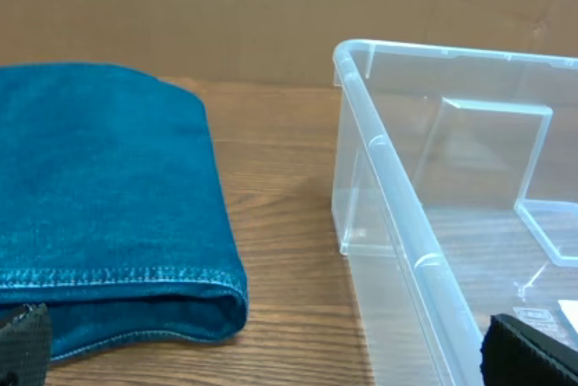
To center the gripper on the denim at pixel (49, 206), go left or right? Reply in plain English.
Pretty sure it's left.
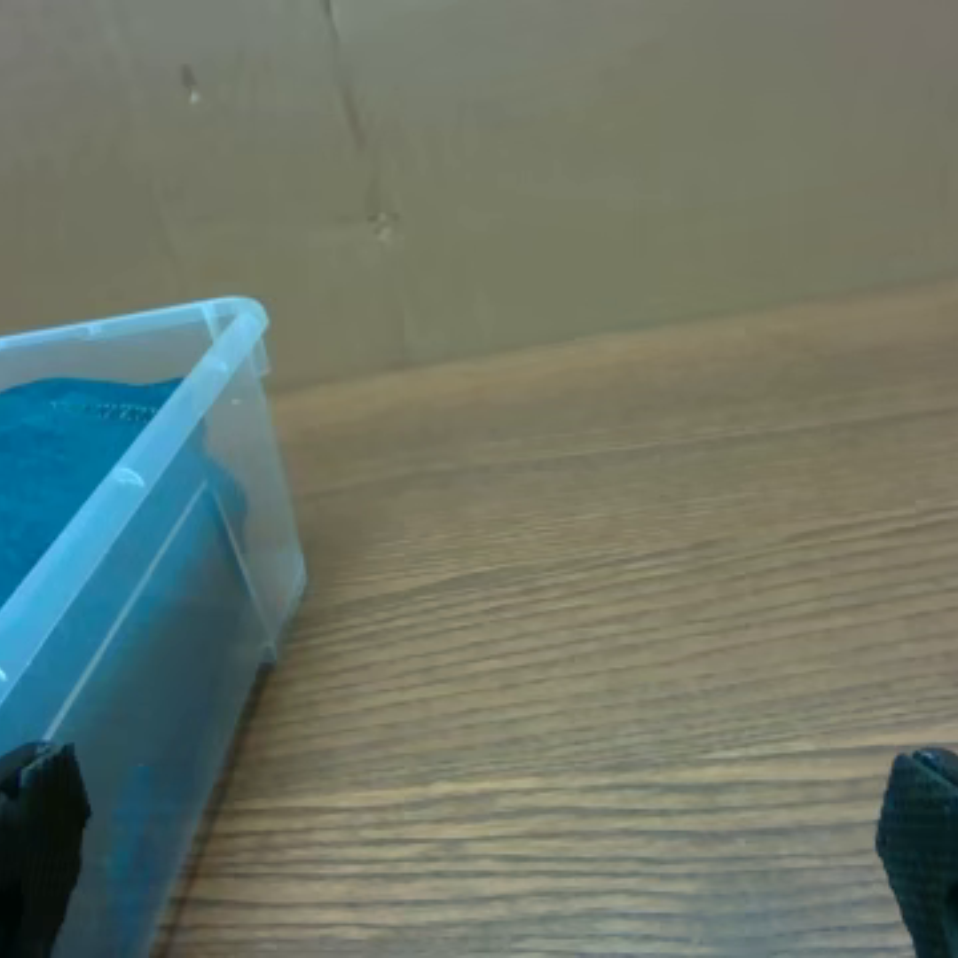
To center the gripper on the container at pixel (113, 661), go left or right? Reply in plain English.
Pretty sure it's left.
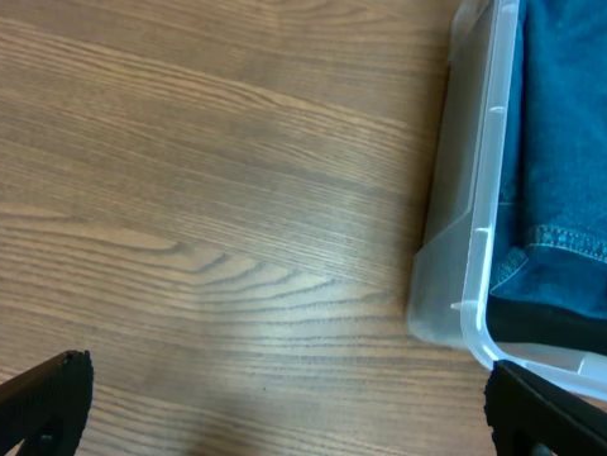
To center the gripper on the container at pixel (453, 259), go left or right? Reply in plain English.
Pretty sure it's right.
